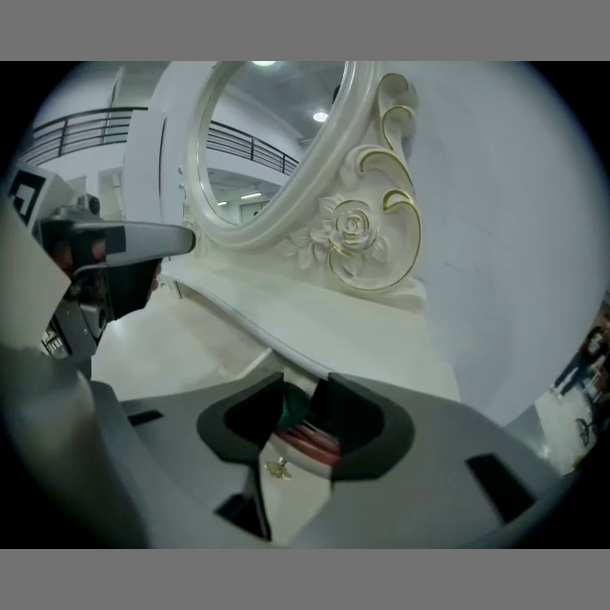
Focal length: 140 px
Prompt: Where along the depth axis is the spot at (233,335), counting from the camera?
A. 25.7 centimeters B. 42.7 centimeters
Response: A

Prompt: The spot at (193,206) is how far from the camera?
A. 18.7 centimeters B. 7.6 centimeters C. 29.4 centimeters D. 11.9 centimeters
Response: C

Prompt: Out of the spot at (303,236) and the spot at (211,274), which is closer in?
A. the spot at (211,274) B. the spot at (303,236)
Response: B

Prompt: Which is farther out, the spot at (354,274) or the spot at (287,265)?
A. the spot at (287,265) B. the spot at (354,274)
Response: A

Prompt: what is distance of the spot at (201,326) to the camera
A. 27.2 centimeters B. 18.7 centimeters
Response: A

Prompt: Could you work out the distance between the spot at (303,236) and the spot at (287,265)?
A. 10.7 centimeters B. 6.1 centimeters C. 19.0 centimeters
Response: B

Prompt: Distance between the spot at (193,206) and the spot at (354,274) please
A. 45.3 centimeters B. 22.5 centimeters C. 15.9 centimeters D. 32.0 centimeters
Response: A

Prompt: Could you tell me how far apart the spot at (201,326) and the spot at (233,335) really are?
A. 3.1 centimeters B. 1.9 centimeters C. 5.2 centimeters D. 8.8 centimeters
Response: D

